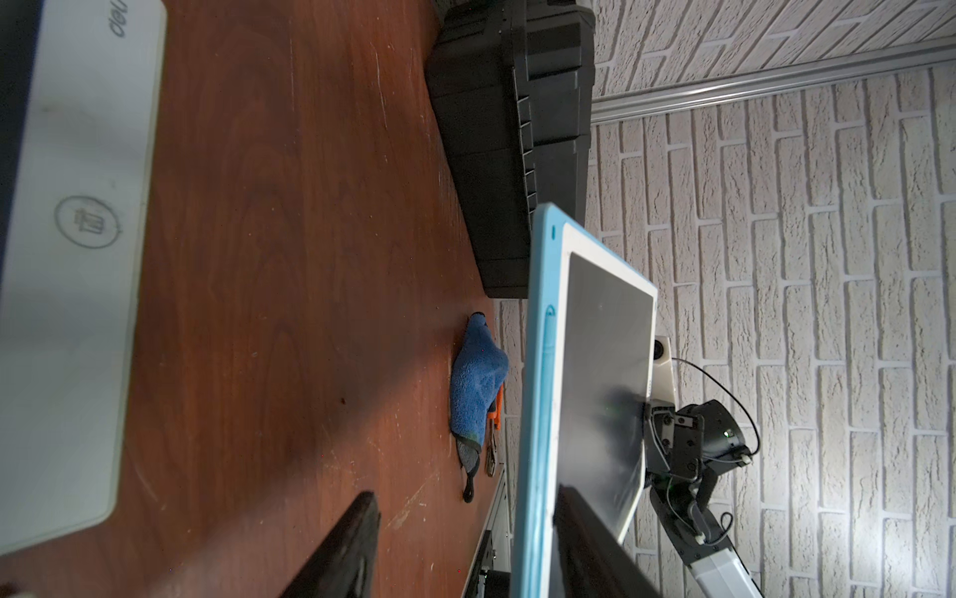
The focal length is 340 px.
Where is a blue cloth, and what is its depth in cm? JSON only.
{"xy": [479, 370], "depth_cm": 42.8}
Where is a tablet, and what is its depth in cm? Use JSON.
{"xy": [575, 364], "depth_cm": 13.9}
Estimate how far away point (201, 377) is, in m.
0.124
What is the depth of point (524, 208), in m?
0.468
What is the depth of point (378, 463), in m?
0.242
